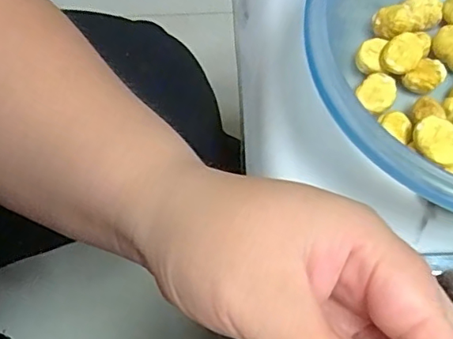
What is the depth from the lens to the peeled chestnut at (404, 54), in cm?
33.5
